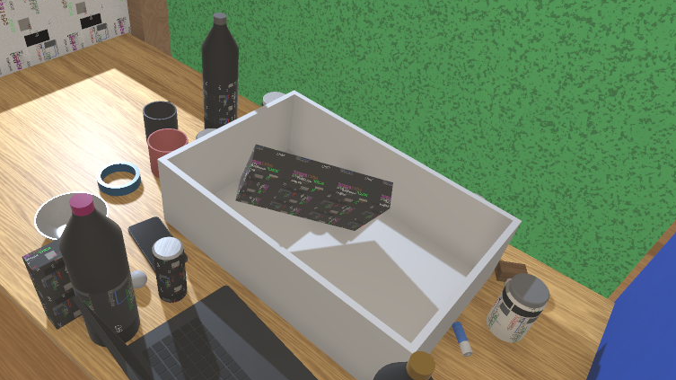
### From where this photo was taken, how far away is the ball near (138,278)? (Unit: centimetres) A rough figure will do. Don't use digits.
ninety-four centimetres

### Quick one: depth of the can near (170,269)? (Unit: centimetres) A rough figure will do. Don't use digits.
eighty-eight centimetres

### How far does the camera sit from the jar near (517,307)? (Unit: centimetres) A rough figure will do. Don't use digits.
ninety-three centimetres

